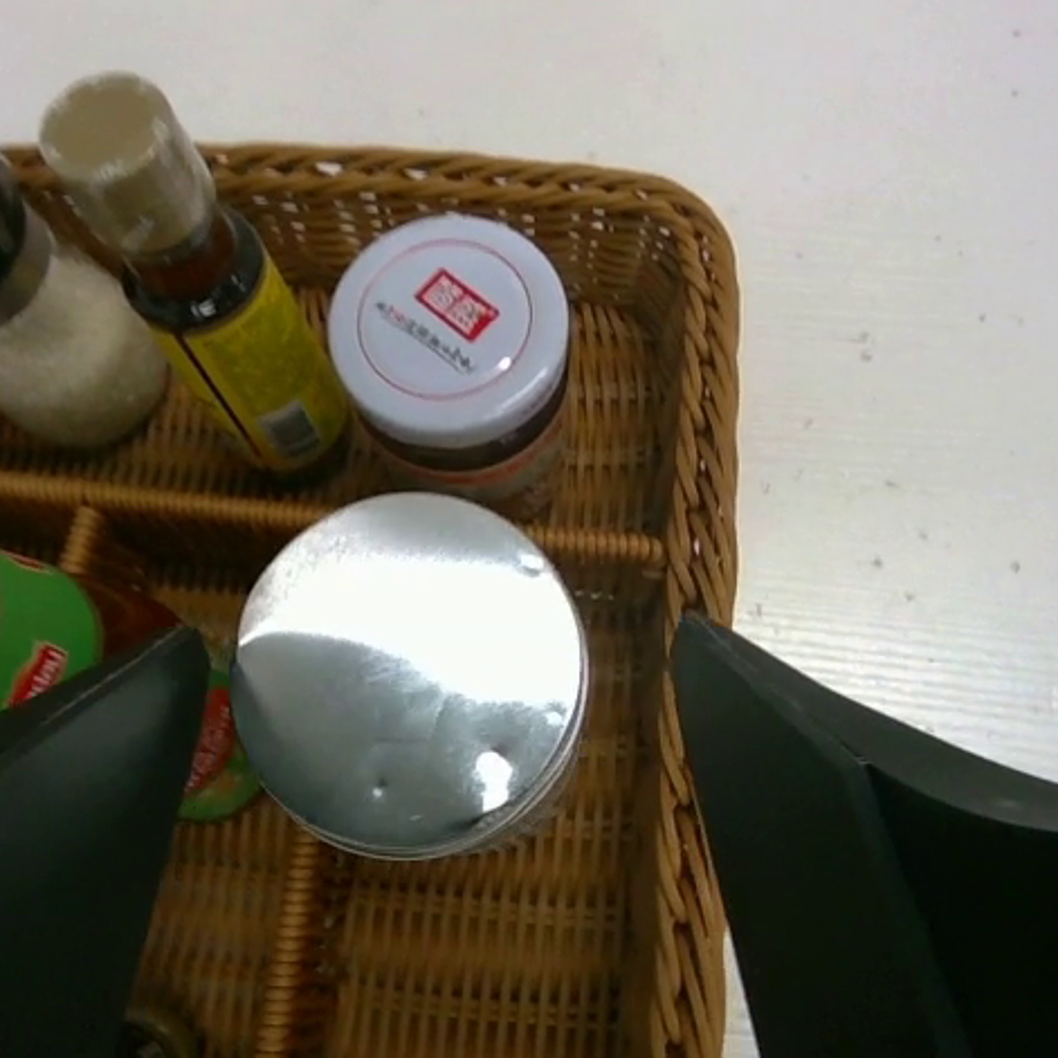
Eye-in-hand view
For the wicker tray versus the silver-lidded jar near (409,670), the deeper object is the wicker tray.
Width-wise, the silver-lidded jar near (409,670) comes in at 5.6 cm.
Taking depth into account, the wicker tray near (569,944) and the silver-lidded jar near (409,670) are 16.2 cm apart.
